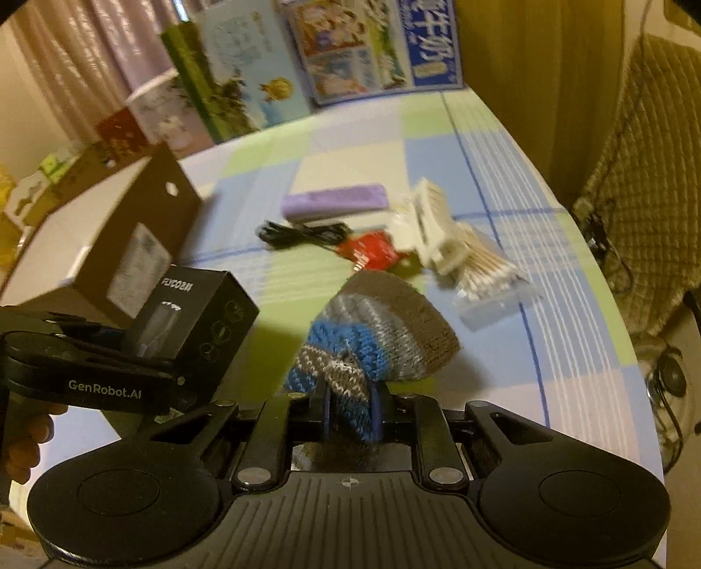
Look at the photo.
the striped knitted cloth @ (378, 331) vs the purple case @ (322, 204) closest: striped knitted cloth
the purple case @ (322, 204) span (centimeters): 11.2
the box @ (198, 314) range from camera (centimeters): 17.8
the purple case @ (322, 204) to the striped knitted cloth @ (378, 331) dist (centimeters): 23.2
